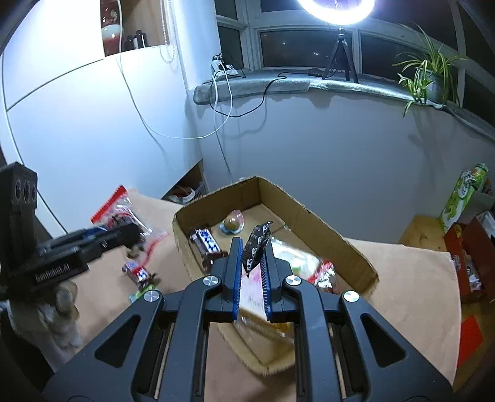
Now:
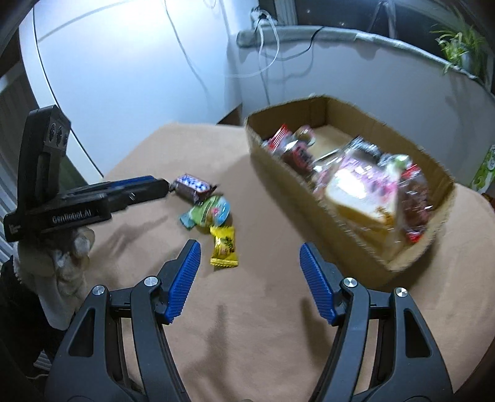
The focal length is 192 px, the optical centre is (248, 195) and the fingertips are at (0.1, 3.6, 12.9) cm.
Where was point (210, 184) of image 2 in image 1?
[149, 273]
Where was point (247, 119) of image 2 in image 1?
[176, 215]
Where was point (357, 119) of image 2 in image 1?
[285, 203]
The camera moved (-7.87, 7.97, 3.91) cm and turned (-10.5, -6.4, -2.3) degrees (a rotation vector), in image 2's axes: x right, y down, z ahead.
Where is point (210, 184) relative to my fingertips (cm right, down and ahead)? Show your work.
Match in image 1: (149, 273)
Lens distortion: too large to triangulate
Depth ≈ 24.2 cm
Right of the camera ≈ -5.0 cm
Down from the camera ≈ -1.3 cm
From the fingertips = (right, down, depth) − fingertips = (-5.0, -1.3, 24.2) − (0.1, 3.6, 12.9) = (-5.1, -4.9, 11.3) cm
If I closed now, would that point be between the fingertips? no
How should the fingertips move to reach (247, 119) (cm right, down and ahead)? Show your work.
Match in image 1: (176, 215)
Lens distortion: too large to triangulate
Depth ≈ 25.2 cm
Right of the camera ≈ -0.2 cm
Down from the camera ≈ -10.6 cm
From the fingertips = (right, down, depth) − fingertips = (-0.2, -10.6, 25.2) − (0.1, 3.6, 12.9) = (-0.3, -14.2, 12.3) cm
If I closed now, would that point be between the fingertips? no
